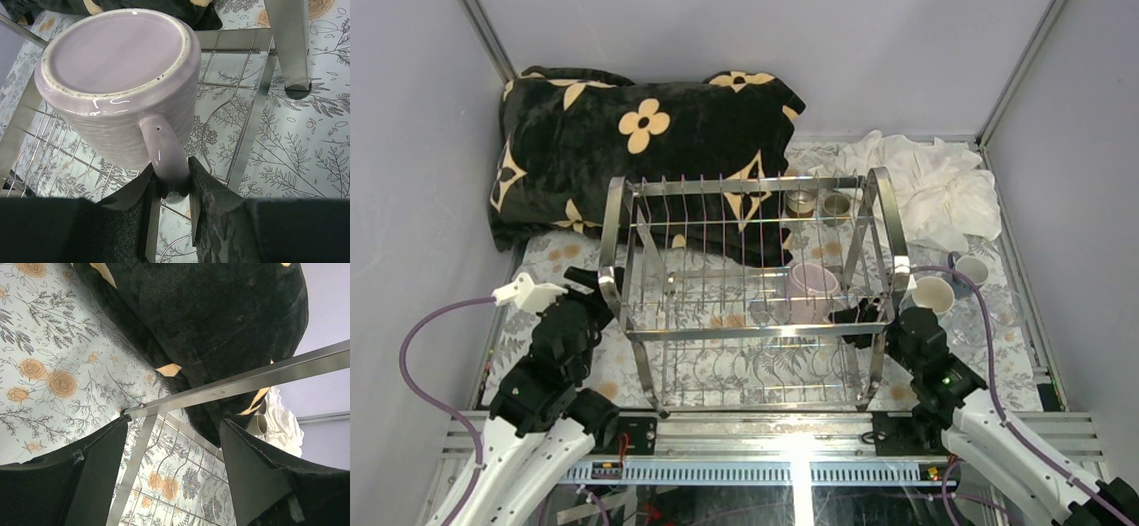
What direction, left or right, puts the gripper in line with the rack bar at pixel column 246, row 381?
Right.
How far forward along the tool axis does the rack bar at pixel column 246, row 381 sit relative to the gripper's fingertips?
5.5 cm.
